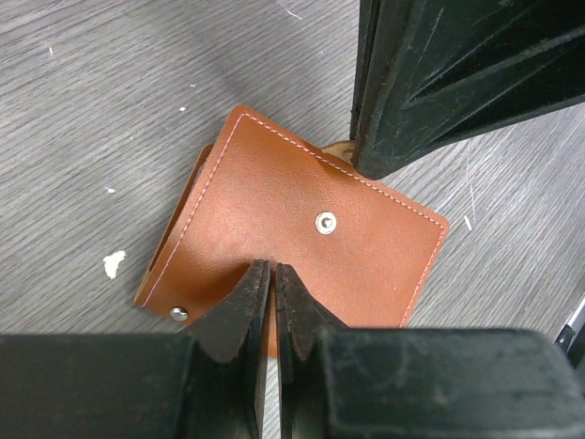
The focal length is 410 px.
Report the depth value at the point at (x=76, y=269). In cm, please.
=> Depth: 14.1 centimetres.
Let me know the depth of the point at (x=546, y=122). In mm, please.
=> Maybe 277 millimetres.
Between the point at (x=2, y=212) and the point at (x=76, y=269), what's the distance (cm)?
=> Roughly 3.0 centimetres.
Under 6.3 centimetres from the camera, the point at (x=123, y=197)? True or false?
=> False.
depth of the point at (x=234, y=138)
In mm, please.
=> That's 147 millimetres.
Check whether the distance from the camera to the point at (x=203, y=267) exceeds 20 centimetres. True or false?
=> False.
